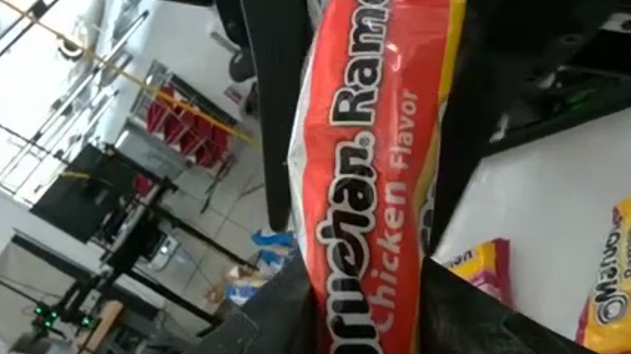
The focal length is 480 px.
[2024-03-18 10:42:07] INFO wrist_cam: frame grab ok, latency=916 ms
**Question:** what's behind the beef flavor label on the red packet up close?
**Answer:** it's labeled chicken flavor, not beef

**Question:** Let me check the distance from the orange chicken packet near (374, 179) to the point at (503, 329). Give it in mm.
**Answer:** 32mm

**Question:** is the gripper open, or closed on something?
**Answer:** closed on a ramen packet

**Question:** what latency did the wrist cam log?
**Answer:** 916 ms

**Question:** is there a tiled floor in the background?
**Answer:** yes, there is

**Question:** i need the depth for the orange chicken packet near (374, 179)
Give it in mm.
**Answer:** 84mm

